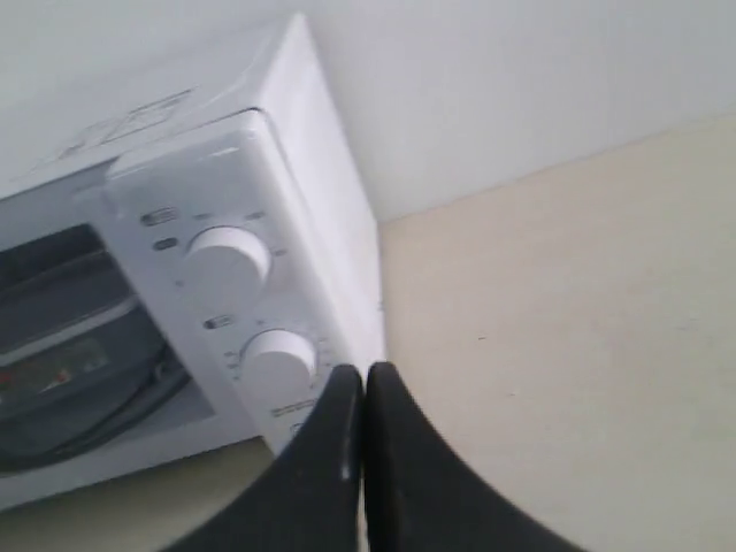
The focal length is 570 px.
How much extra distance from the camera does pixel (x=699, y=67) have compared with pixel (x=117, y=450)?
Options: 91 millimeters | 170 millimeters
170 millimeters
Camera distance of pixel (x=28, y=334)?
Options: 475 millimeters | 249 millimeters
475 millimeters
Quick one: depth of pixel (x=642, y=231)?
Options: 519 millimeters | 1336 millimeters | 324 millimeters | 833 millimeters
519 millimeters
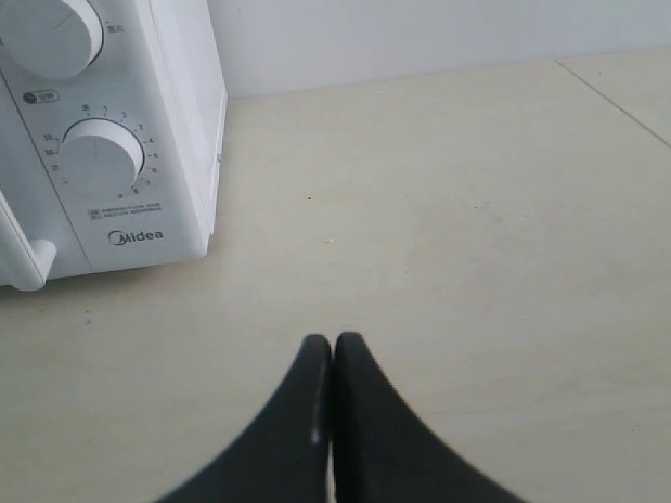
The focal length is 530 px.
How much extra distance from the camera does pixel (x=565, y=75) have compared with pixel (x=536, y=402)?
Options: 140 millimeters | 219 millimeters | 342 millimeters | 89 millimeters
342 millimeters
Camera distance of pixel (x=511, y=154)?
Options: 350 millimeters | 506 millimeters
506 millimeters
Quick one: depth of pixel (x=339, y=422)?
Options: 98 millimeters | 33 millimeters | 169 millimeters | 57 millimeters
98 millimeters
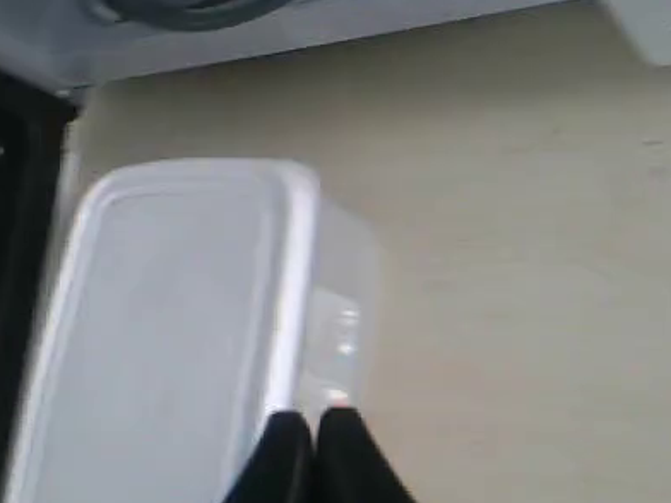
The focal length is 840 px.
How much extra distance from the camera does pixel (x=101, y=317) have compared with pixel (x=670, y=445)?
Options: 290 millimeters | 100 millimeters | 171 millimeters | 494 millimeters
100 millimeters
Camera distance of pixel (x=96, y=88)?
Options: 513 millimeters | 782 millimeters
513 millimeters
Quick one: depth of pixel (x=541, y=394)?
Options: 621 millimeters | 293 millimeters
293 millimeters
